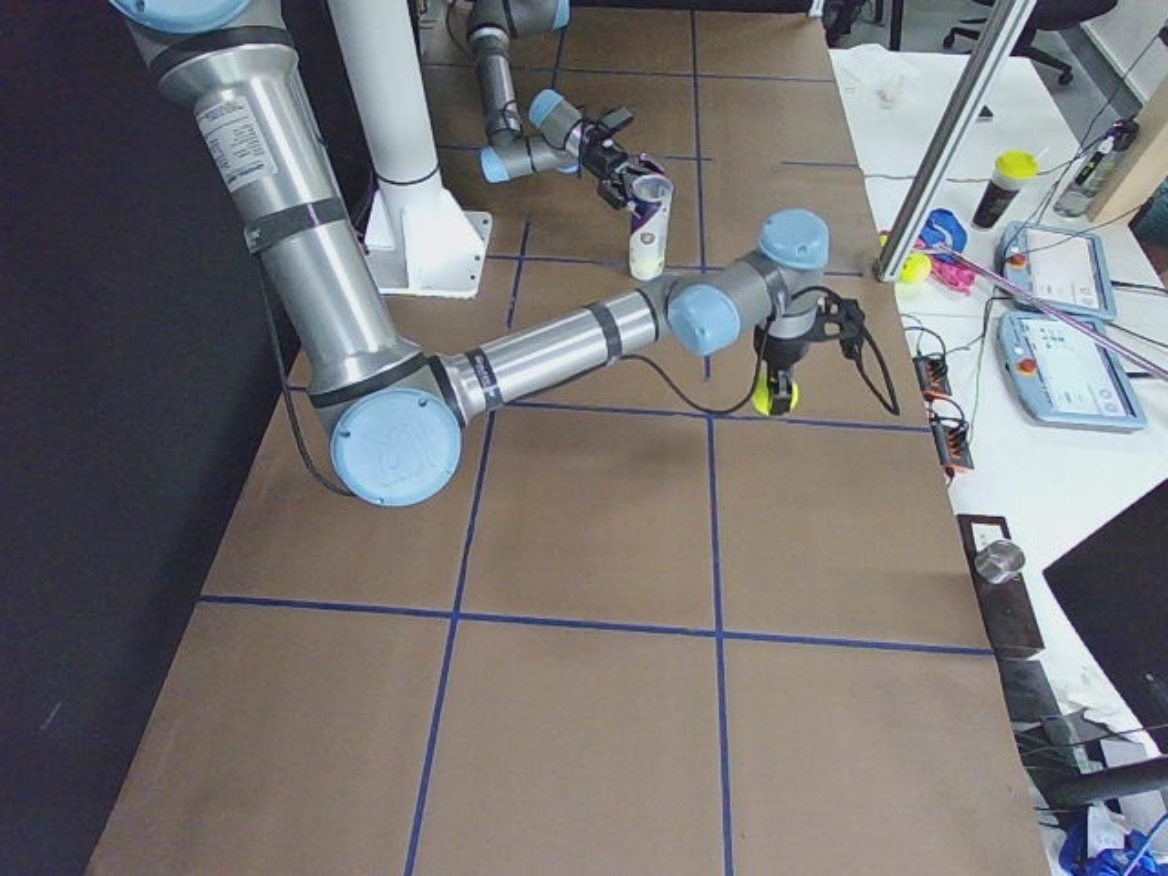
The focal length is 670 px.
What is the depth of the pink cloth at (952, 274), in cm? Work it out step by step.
Endpoints: (931, 263), (973, 285)
Real size ≈ 10.9 cm
Apparent size = √((973 - 931)² + (285 - 263)²) = 47 px
Distance = focal length × real size / apparent size = 670 × 10.9 / 47 = 155.4 cm
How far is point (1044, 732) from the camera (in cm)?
101.5
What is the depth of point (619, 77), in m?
1.933
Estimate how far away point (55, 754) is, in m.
0.895
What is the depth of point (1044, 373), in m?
1.394
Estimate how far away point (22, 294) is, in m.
0.752
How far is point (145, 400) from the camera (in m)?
1.002
